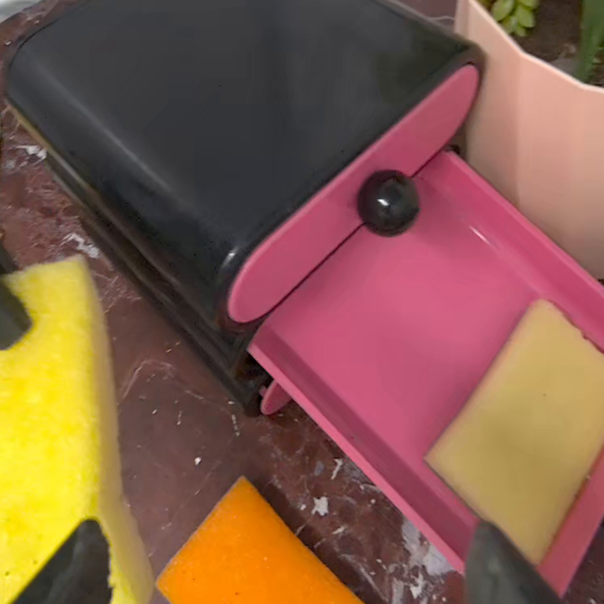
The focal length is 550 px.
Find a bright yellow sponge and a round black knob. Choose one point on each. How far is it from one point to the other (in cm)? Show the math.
Bright yellow sponge: at (2, 419), depth ≈ 16.8 cm
Round black knob: at (388, 195), depth ≈ 25.4 cm
Offset across the image ≈ 15.2 cm
Depth offset = 25.4 - 16.8 = 8.6 cm
Total distance = √(offset across the image² + depth offset²) = √(15.2² + 8.6²) = 17.5 cm
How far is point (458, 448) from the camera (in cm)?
29.2
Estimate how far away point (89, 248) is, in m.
0.45
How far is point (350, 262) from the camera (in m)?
0.34
